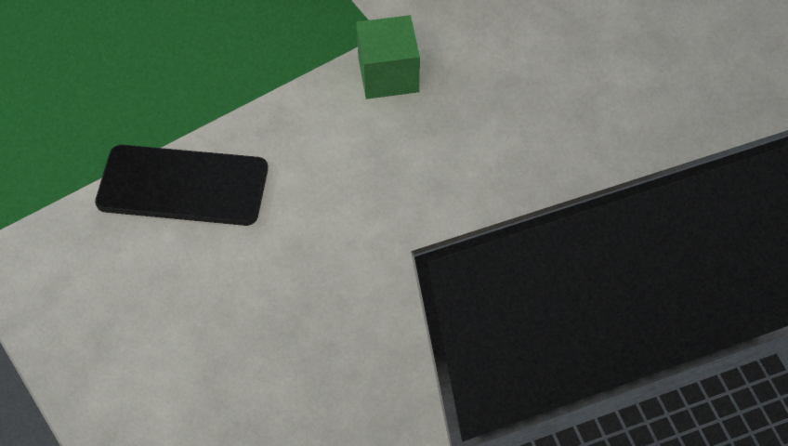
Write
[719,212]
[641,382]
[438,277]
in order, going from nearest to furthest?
[438,277] < [719,212] < [641,382]

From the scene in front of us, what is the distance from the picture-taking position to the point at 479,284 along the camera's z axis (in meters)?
0.816

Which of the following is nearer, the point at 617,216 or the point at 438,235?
the point at 617,216

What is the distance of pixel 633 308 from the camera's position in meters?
0.872

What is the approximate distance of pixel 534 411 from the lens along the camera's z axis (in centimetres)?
89.1

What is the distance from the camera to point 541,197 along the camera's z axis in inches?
40.49

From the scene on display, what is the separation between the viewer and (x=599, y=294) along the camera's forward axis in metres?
0.855

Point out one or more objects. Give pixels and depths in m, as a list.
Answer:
- cube (388,57): 1.049 m

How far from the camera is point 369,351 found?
0.948m

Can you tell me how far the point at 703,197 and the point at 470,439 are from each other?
267mm

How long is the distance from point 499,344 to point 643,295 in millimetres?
124

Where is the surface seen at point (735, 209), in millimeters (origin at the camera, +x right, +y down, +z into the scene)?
(268, -11, 857)

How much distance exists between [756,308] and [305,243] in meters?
0.400

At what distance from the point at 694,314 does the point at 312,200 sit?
363mm

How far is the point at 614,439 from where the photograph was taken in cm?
89.1

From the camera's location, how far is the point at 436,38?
1.131m

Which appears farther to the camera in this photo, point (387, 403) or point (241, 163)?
point (241, 163)

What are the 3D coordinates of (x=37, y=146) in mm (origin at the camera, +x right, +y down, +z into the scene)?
(-348, -75, 1065)
